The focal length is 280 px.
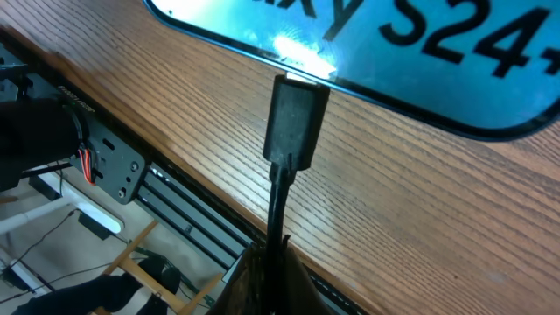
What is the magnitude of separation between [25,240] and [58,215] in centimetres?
45.0

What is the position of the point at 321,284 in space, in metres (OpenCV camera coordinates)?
(0.045, 0.131, 0.288)

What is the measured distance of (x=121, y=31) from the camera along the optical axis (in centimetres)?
27.6

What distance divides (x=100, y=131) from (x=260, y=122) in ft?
0.543

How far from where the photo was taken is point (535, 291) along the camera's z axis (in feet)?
0.767

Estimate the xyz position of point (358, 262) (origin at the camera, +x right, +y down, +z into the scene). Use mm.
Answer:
(78, 103, 274)

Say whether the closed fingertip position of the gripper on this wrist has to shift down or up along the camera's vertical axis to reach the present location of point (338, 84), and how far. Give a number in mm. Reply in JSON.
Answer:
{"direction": "up", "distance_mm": 47}

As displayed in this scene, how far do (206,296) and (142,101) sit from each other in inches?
51.64

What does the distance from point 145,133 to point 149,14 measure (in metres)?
0.117

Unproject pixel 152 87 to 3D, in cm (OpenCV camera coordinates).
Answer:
(-12.5, -7.0, 28.4)

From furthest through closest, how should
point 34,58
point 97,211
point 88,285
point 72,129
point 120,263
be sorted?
point 97,211 > point 120,263 > point 88,285 > point 34,58 > point 72,129

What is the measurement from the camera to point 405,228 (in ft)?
0.821

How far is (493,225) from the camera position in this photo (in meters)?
0.228

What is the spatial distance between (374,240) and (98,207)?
5.537 feet

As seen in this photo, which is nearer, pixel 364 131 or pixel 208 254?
pixel 364 131

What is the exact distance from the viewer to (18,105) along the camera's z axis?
0.247 metres

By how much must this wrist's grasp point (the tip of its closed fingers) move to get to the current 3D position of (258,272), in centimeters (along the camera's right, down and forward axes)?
(-0.5, -0.5, -2.2)

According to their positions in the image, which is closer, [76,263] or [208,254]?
[208,254]

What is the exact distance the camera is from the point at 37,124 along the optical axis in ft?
0.817

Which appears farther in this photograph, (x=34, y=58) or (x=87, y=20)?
(x=34, y=58)

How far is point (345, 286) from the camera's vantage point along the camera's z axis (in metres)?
0.286

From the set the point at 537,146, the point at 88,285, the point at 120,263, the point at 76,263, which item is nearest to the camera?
the point at 537,146

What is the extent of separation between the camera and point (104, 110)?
30.4 cm

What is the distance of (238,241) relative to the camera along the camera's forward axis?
0.935 feet

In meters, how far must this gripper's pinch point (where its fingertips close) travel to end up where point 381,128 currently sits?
0.171

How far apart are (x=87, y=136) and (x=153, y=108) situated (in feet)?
0.241

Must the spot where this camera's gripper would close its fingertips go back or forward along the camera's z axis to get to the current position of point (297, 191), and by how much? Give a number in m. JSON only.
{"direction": "forward", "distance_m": 0.176}
